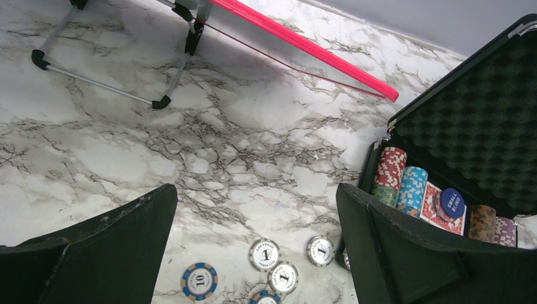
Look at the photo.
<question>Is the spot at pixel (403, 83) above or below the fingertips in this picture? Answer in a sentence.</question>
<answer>The spot at pixel (403, 83) appears above the fingertips in the picture.</answer>
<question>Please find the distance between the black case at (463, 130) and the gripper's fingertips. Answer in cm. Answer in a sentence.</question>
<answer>The gap between the jaw tips and the black case at (463, 130) is about 38 cm.</answer>
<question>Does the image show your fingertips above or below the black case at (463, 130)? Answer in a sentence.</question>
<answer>The fingertips appear below the black case at (463, 130) in the image.</answer>
